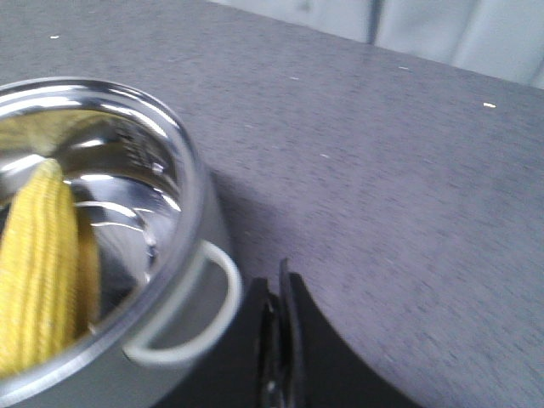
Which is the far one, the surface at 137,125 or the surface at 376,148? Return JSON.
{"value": "surface at 376,148"}

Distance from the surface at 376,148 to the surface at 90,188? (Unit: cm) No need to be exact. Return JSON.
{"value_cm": 29}

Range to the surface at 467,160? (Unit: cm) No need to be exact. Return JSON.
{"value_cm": 44}

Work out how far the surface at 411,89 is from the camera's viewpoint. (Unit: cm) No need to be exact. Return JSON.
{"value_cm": 51}

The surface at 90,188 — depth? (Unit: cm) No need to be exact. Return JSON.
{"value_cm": 37}

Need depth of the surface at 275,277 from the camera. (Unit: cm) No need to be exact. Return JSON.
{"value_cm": 37}

